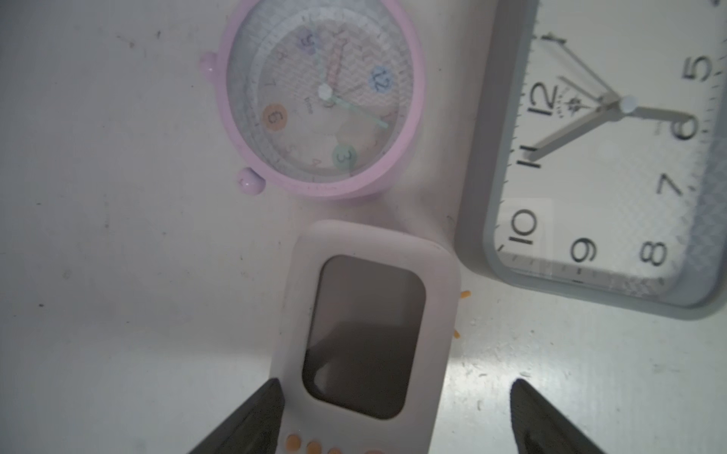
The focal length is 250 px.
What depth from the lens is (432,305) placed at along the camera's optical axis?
0.292 ft

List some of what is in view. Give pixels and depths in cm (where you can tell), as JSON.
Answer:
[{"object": "tabletop", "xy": [118, 235], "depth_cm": 14.5}, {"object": "grey rectangular clock", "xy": [589, 157], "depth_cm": 11.8}, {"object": "white digital clock", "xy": [366, 326]}, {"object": "pink round clock", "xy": [322, 99], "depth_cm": 12.7}]

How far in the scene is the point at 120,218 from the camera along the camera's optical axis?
14.5 centimetres

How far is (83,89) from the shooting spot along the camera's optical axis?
0.145m

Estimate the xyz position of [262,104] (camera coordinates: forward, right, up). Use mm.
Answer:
(128, -58, 63)

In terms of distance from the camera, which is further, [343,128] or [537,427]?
[343,128]

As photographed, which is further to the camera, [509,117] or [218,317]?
[218,317]

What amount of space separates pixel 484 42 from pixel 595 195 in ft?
0.284

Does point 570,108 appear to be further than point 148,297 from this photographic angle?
No

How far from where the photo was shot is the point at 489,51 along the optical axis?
12.3 cm

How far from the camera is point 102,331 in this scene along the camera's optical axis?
14.6 cm

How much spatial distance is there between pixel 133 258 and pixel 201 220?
0.149ft

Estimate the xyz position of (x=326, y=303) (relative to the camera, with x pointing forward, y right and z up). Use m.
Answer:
(0.091, -0.018, -0.022)

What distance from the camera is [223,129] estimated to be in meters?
0.138

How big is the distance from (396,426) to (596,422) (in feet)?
0.393

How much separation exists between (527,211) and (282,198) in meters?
0.125

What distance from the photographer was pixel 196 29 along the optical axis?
139mm

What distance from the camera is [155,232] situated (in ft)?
0.473
